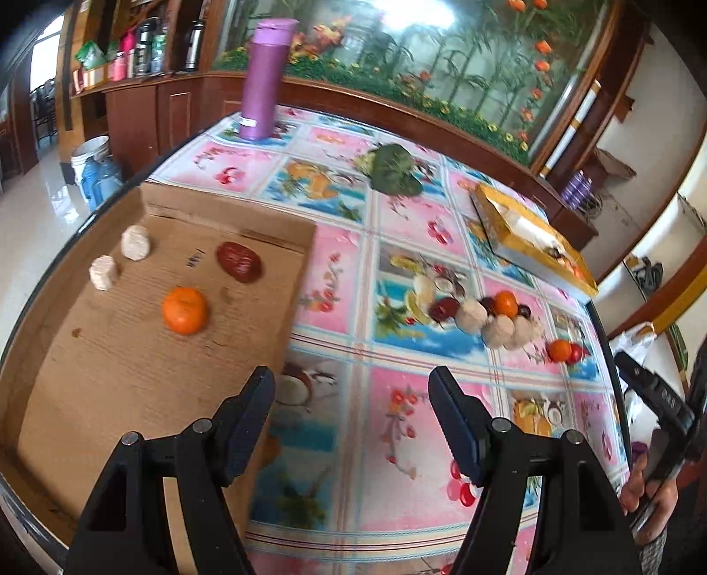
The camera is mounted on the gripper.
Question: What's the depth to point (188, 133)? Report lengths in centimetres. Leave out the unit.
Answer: 104.2

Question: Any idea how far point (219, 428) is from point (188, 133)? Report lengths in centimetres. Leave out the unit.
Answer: 156.1

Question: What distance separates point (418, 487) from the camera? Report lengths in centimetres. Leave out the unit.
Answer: 15.5

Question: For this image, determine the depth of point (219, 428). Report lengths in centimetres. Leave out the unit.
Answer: 7.0

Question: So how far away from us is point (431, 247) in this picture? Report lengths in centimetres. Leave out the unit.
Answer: 32.3

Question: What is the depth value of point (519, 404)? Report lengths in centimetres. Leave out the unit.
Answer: 22.2

